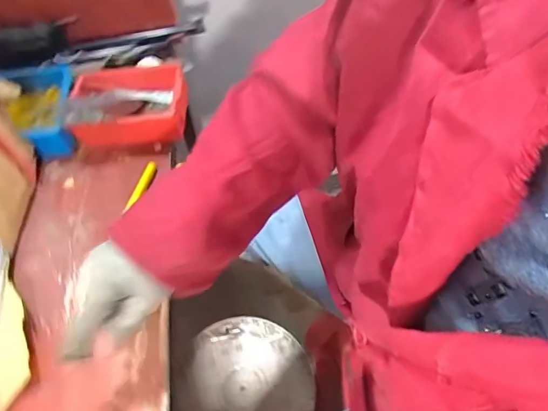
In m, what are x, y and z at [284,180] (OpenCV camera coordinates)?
(0.010, -0.025, 0.424)

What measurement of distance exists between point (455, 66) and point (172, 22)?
20.32 inches

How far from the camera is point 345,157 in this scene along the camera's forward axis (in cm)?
37.0

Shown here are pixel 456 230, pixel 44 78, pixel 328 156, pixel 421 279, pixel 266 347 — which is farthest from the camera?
pixel 266 347

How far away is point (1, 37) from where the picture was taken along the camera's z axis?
57.2 cm

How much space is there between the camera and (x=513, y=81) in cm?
18.3

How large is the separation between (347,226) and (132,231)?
263 mm

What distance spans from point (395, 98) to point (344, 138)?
0.292 feet

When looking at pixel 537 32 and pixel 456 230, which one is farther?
pixel 456 230

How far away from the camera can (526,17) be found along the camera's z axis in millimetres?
182

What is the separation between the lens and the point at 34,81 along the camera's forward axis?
578 millimetres

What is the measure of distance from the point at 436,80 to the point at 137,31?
532 mm

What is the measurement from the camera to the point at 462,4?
0.208 m

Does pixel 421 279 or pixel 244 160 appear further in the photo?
pixel 244 160

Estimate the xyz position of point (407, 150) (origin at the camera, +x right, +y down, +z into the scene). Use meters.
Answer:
(0.082, -0.034, 0.257)

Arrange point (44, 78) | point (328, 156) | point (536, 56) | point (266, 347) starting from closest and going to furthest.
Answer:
point (536, 56), point (328, 156), point (44, 78), point (266, 347)

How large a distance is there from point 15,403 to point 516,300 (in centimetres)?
43.9

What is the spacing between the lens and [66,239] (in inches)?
19.56

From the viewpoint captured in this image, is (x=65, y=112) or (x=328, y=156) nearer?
(x=328, y=156)

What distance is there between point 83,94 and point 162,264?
34.2 cm

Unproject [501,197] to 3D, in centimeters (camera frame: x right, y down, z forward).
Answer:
(10.6, -0.4, 19.5)

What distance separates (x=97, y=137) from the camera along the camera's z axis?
53.5 cm

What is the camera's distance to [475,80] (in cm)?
20.2
